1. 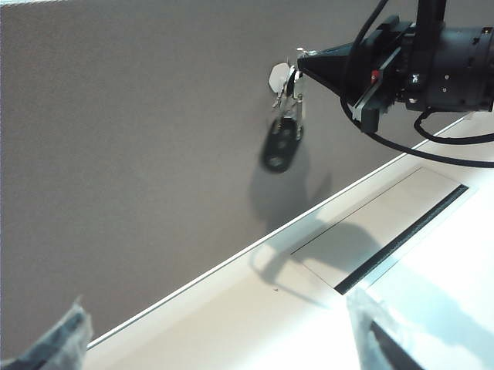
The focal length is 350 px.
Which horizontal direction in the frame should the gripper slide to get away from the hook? left
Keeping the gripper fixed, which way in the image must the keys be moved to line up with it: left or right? left
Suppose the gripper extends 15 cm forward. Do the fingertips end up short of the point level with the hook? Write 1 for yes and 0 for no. 1
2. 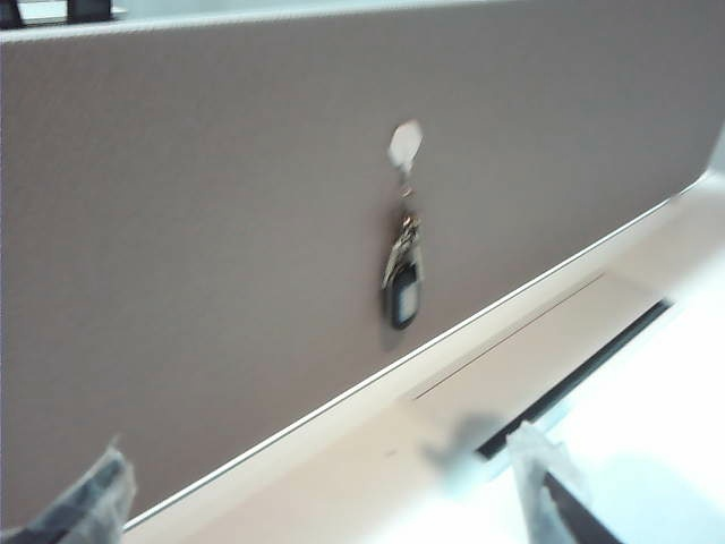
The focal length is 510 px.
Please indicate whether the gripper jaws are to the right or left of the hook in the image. left
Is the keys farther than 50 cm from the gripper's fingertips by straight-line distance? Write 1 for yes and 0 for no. 0
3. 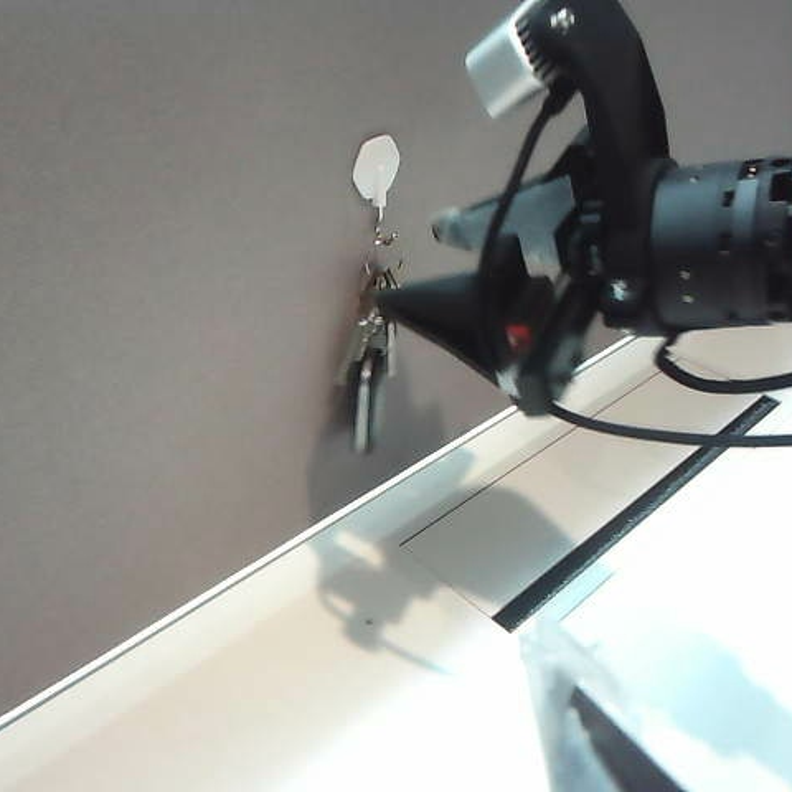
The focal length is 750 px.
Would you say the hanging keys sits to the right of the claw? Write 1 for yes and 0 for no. 1
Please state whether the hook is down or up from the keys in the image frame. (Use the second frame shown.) up
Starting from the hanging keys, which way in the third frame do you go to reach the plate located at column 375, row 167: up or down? up
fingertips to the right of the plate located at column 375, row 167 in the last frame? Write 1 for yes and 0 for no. 0
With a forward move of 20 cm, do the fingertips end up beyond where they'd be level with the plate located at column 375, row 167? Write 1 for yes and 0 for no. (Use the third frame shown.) 0
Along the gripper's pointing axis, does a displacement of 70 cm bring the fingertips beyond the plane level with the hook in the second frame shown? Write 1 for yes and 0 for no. 1
